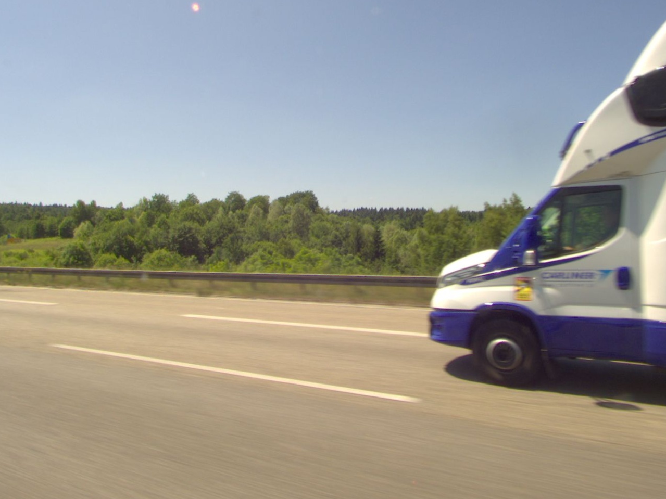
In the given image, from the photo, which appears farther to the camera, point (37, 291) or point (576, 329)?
point (37, 291)

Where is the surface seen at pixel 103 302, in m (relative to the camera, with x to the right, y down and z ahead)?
(-6.96, 1.53, 15.10)

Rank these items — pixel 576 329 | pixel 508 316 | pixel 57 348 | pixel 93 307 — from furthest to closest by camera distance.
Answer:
pixel 93 307 → pixel 57 348 → pixel 508 316 → pixel 576 329

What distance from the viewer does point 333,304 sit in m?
14.7

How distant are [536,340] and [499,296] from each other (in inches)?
23.2

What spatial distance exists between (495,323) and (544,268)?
2.70ft

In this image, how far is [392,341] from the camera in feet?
28.2

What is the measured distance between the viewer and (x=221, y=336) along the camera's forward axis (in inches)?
354

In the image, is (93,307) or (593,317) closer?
(593,317)

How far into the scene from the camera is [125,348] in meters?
7.76

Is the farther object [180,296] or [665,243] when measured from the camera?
[180,296]

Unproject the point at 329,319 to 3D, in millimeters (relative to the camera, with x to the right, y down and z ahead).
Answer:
(-103, 1493, 11355)

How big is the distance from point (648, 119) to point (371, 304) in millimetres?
10069

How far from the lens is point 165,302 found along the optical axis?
15.0 meters

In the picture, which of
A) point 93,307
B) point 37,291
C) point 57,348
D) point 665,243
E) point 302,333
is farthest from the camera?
point 37,291

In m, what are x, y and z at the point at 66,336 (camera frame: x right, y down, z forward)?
(-4.70, 1.48, 8.73)

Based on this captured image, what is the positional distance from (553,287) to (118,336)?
704cm

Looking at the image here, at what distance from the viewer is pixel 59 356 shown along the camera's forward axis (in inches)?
282

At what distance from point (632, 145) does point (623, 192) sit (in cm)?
61

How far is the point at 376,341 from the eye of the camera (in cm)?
861

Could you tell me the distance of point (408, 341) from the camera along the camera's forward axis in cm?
863

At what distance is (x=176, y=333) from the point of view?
9.19 meters

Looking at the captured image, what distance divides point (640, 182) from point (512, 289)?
1.59 metres
